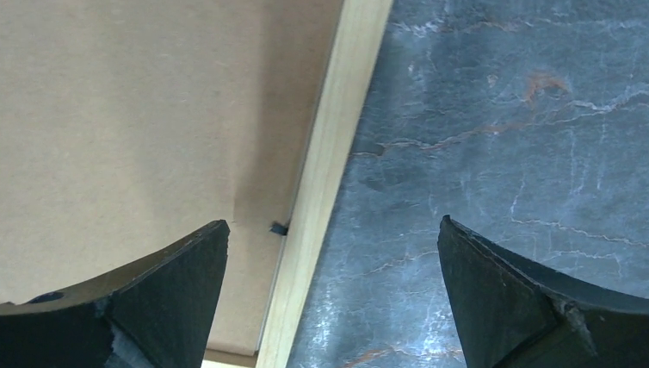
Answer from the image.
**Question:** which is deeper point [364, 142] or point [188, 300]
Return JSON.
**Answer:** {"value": "point [364, 142]"}

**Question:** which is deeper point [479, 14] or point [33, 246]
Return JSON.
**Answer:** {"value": "point [33, 246]"}

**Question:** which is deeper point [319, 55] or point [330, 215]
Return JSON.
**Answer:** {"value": "point [330, 215]"}

